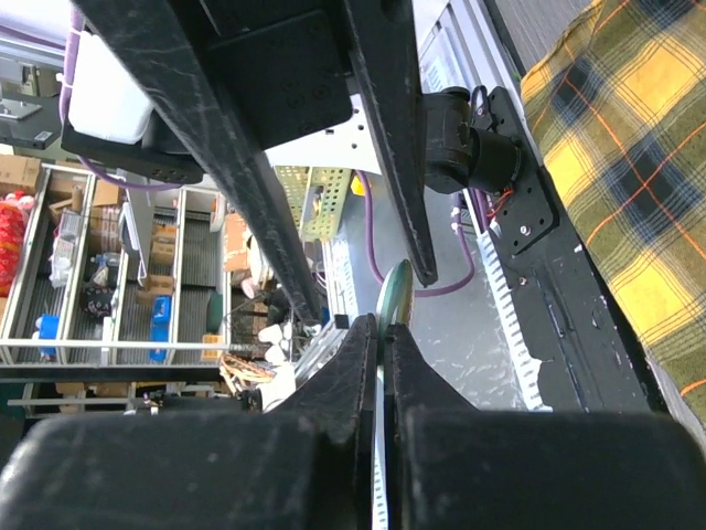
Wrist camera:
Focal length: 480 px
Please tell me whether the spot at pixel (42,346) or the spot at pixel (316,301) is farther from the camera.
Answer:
The spot at pixel (42,346)
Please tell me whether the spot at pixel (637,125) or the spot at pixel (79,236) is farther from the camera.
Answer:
The spot at pixel (79,236)
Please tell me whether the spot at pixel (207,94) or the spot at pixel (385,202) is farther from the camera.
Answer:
The spot at pixel (385,202)
